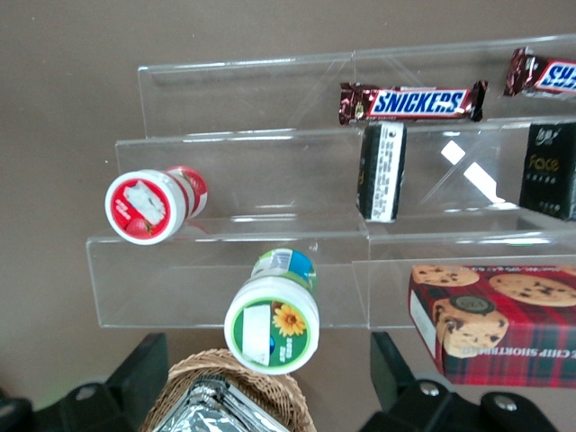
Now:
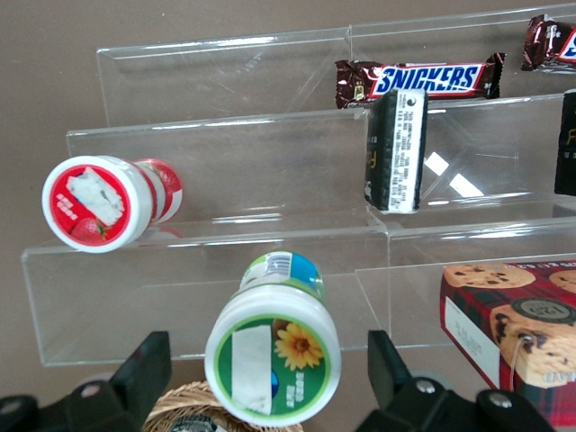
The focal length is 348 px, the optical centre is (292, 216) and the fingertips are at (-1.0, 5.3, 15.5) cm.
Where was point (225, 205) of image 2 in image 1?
[242, 205]
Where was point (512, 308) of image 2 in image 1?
[449, 301]
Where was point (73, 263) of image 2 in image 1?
[124, 250]
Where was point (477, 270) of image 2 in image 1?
[437, 270]
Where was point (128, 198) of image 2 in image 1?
[168, 205]
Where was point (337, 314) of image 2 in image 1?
[327, 299]
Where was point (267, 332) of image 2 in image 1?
[268, 309]
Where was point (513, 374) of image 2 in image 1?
[441, 348]
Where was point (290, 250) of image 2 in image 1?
[291, 248]
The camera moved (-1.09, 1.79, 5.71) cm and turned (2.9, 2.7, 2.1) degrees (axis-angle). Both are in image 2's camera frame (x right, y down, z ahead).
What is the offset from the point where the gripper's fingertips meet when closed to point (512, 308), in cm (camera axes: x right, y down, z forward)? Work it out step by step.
In image 1: (449, 301)
Lens distortion: small
Without the rotation = (449, 301) rotated by (-2.9, -2.7, -2.1) degrees = (435, 312)
Parallax in x = 435 - 512 = -77 px
Pixels from centre = 435 - 292 = 143 px
Depth = (focal length * move right - pixels from centre * move ahead) / parallax = (348 * (-1.09) - 143 * 5.71) / (-77) = (-379.32 - 816.53) / (-77) = -1195.85 / (-77) = 15.5 cm
Right of the camera: about 9.9 cm
Down from the camera: about 4.2 cm
From the fingertips = (right, down, depth) - fingertips = (9.9, 4.2, 15.5) - (-1.0, 5.3, 15.5) = (10.9, -1.1, 0.0) cm
If I closed now, would that point be between the fingertips? no
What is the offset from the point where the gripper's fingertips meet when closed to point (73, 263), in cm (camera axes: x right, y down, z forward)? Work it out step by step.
In image 1: (124, 250)
Lens distortion: small
Without the rotation = (124, 250) rotated by (-2.9, -2.7, -2.1) degrees = (104, 276)
Parallax in x = 104 - 73 = 31 px
Pixels from centre = 104 - 292 = -188 px
Depth = (focal length * move right - pixels from centre * move ahead) / parallax = (348 * (-1.09) - (-188) * 5.71) / 31 = (-379.32 - (-1073.48)) / 31 = 694.16 / 31 = 22.4 cm
Right of the camera: about -14.3 cm
Down from the camera: about 3.0 cm
From the fingertips = (right, down, depth) - fingertips = (-14.3, 3.0, 22.4) - (-1.0, 5.3, 15.5) = (-13.3, -2.3, 6.9) cm
If I closed now, would that point be between the fingertips? no
